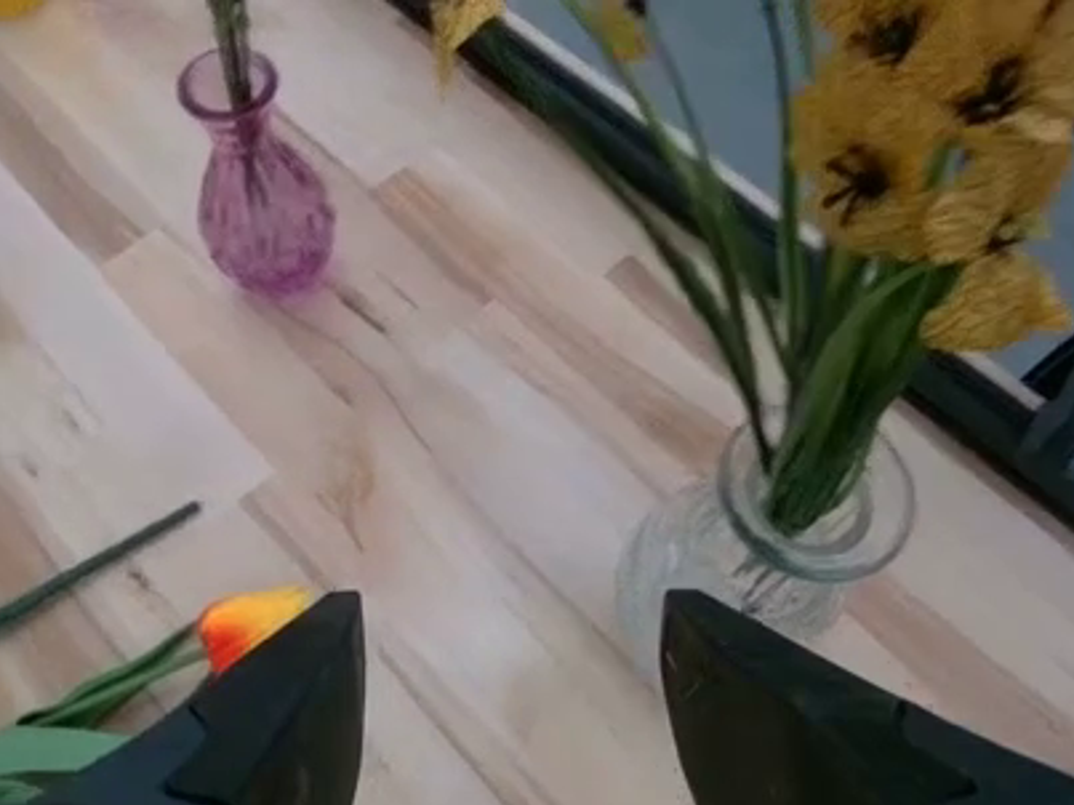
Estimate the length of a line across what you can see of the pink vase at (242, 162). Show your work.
Physical span ≈ 10.6 cm
Endpoints: (199, 58), (297, 291)
Apparent span = √((297 - 199)² + (291 - 58)²) = 253 px
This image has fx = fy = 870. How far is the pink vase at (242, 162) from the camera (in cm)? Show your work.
Depth = focal length · physical span / apparent span = 870 · 10.6 / 253 = 36.5 cm
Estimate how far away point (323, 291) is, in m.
0.415
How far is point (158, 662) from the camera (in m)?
0.342
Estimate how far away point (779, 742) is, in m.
0.075
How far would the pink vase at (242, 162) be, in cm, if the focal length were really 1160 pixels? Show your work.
Depth = focal length · physical span / apparent span = 1160 · 10.6 / 253 = 48.6 cm
